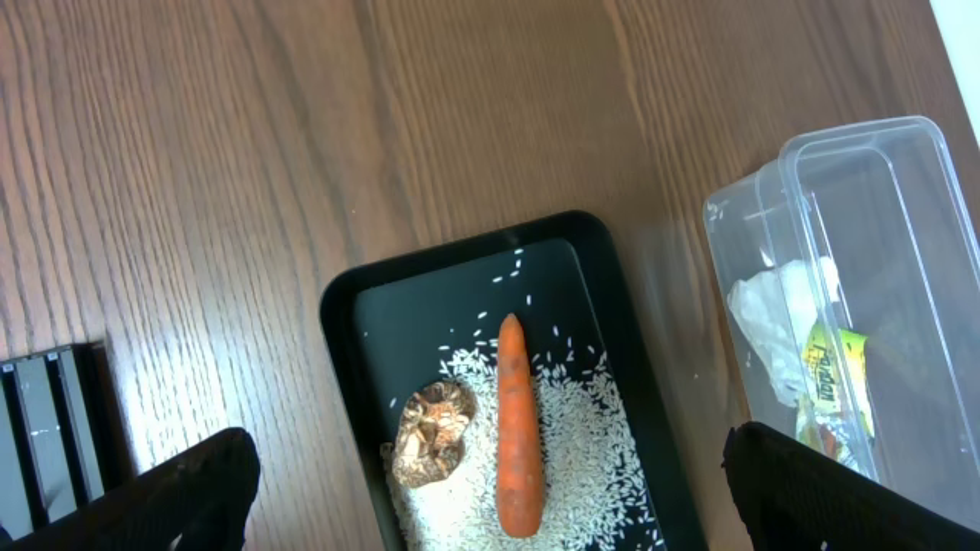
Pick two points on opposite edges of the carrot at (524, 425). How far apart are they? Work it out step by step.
True size ≈ 2.5 cm
Edges: (499, 425), (538, 425)
Apparent size = 538 - 499 = 39 px
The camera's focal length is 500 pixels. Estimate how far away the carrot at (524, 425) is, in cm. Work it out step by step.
Distance = focal length * true size / apparent size = 500 * 2.5 / 39 = 32.1 cm
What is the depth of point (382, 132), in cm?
33.6
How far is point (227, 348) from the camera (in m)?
0.300
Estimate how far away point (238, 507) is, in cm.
8.8
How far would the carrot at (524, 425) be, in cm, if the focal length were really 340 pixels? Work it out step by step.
Distance = focal length * true size / apparent size = 340 * 2.5 / 39 = 21.8 cm
